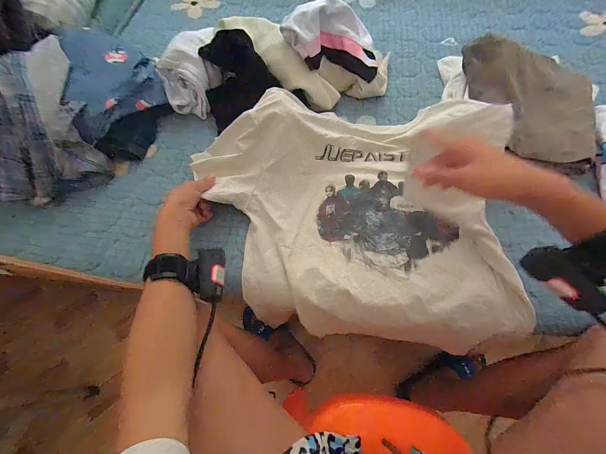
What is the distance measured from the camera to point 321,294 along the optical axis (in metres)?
0.437

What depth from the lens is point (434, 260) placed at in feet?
1.478

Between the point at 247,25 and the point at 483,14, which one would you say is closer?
the point at 247,25

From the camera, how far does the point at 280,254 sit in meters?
0.453

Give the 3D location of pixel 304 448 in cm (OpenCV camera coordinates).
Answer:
(0.3, 30.8, 35.8)

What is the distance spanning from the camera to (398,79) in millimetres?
648

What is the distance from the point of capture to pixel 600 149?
1.644ft

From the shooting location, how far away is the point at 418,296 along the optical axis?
0.422 m

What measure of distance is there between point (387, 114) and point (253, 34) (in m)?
0.345

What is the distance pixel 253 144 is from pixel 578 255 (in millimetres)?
466

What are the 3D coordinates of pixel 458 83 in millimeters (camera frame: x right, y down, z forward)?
(338, -312, 560)

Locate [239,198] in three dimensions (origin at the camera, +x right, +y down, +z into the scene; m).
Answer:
(-0.118, -0.053, 0.477)

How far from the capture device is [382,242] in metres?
0.470

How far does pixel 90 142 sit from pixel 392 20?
840mm

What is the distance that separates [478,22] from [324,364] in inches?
42.10

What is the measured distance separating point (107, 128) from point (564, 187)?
71.6 centimetres

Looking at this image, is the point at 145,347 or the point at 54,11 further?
the point at 54,11

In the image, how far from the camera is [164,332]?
277 millimetres

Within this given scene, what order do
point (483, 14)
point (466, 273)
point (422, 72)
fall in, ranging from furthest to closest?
point (483, 14) → point (422, 72) → point (466, 273)

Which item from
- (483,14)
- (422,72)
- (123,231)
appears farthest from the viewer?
(483,14)

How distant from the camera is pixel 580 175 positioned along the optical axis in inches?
19.48

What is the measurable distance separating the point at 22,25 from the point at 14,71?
136 mm

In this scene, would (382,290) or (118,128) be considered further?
(118,128)
